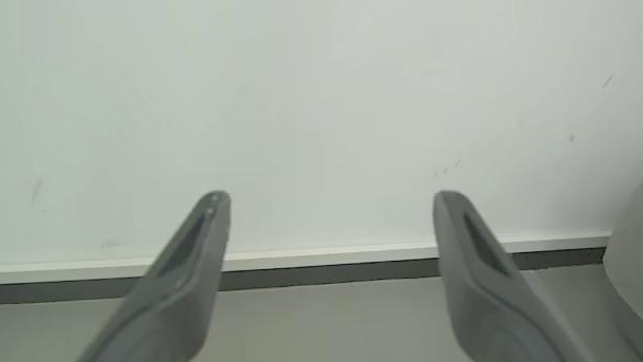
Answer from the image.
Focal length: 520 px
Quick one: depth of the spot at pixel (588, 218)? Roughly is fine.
83 centimeters.
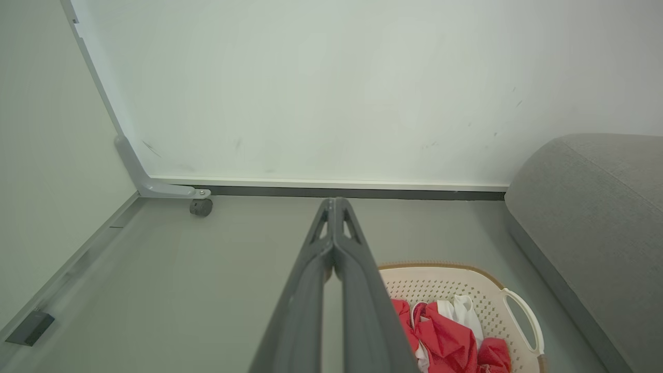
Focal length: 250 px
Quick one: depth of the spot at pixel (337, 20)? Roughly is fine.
54 centimeters.
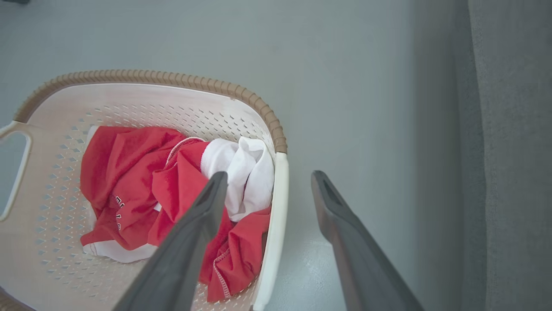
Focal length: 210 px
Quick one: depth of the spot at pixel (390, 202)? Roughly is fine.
26 centimeters.
